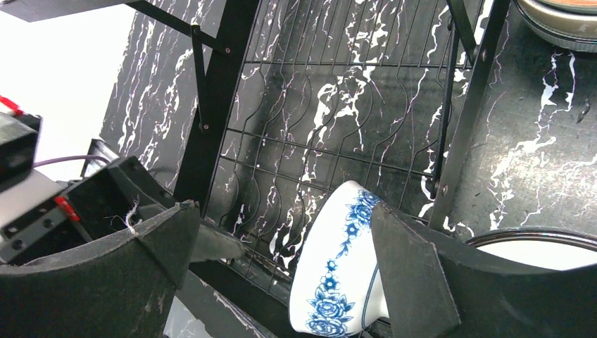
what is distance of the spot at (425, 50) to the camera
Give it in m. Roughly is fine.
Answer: 0.28
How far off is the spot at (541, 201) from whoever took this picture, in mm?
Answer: 218
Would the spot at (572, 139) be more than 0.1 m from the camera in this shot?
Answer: yes
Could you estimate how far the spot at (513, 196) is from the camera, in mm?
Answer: 228
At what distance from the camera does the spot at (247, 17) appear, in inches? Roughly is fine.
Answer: 15
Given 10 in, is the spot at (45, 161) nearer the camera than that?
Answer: no
